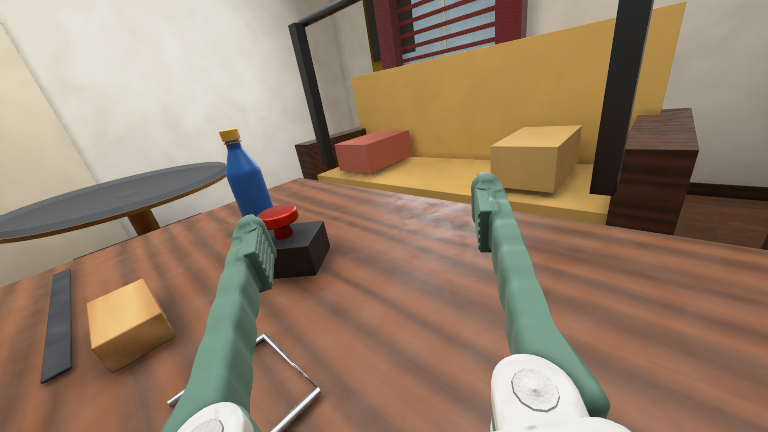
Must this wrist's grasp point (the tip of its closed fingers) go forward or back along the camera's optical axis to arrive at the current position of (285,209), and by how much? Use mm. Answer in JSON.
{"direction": "forward", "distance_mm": 230}

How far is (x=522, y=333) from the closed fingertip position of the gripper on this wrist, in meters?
0.114

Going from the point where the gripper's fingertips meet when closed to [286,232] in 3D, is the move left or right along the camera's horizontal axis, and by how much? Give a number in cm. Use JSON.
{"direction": "left", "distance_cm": 13.3}

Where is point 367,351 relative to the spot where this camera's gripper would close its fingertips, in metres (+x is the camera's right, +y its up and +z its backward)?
(-0.007, -0.130, -0.094)

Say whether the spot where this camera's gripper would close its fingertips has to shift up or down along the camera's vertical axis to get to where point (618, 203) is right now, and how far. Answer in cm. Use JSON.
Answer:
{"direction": "up", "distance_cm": 3.9}

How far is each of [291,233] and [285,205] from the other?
4.3 centimetres

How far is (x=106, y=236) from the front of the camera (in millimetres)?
2285

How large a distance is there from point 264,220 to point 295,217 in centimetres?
4.1

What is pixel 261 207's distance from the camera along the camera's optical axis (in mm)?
532

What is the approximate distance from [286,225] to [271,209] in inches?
1.76

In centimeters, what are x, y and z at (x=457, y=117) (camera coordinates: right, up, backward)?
(44.9, 60.2, -172.6)

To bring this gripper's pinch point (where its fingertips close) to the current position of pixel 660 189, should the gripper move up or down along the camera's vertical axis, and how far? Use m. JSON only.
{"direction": "up", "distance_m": 0.076}

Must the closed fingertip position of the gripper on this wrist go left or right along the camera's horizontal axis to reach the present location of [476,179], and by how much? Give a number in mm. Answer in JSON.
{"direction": "right", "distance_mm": 61}

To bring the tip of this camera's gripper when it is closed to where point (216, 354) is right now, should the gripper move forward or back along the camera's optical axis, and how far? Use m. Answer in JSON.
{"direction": "back", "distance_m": 0.088}

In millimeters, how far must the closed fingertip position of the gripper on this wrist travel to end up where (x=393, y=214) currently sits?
377

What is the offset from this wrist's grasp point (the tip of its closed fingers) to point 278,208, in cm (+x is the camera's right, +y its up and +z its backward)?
(-14.6, 1.1, -23.9)

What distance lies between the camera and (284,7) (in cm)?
302.2

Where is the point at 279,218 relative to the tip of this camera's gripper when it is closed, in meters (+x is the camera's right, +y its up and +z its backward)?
(-0.133, -0.003, -0.208)

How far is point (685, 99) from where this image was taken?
1.835 m

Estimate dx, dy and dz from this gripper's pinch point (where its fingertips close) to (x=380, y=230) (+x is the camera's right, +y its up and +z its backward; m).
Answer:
(0.003, -0.025, -0.322)
